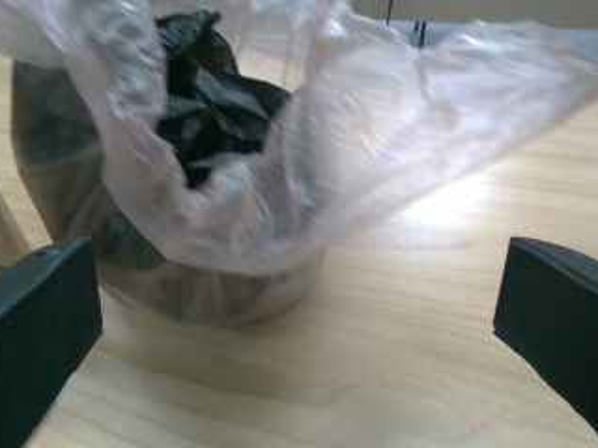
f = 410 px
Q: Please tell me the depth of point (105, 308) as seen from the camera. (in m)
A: 0.200
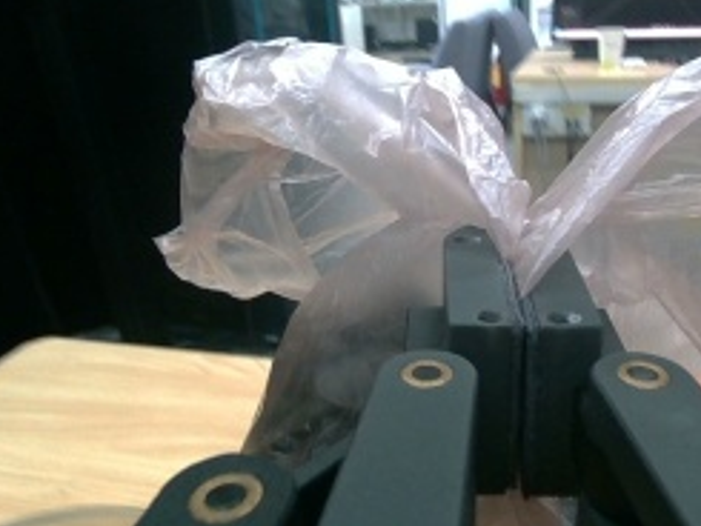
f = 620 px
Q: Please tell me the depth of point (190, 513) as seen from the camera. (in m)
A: 0.058
